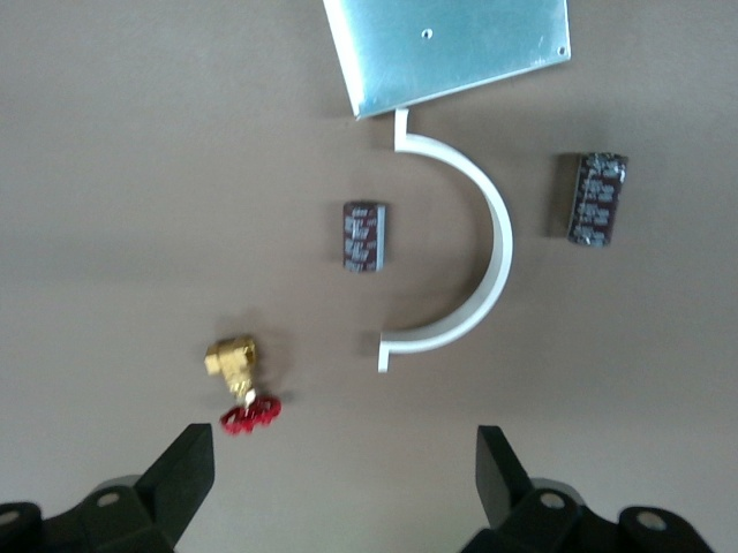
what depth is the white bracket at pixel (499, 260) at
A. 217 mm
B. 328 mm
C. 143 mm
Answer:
B.
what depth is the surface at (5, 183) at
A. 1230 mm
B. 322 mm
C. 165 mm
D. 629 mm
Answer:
B.
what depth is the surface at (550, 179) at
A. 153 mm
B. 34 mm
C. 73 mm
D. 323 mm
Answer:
D.
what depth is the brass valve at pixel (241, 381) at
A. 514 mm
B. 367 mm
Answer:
B.
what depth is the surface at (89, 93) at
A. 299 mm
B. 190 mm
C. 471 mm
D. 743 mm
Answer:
A.
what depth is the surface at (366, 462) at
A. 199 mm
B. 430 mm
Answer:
B.
